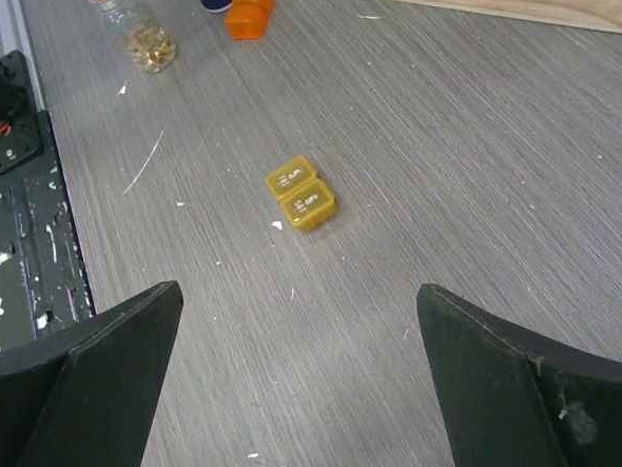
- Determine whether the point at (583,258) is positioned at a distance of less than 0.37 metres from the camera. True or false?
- True.
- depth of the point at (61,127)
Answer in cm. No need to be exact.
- Approximately 49 centimetres.
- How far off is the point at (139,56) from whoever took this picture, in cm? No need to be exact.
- The depth is 46 centimetres.
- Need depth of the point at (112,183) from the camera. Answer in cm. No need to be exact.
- Around 44 centimetres.
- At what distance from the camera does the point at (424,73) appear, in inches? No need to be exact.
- That's 15 inches.
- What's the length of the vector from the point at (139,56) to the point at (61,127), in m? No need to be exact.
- Somewhere around 0.13 metres.
